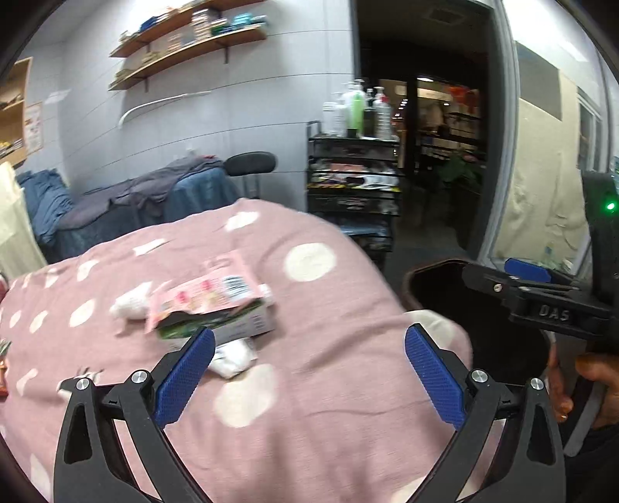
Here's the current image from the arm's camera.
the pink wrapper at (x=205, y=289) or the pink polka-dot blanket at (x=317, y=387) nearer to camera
pink polka-dot blanket
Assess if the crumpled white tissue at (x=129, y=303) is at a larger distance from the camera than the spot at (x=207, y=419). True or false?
true
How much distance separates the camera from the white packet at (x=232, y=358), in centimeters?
20.0
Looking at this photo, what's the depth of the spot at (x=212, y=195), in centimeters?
109.7
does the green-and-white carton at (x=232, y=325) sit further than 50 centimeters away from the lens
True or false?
false
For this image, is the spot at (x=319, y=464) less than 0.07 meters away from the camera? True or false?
false
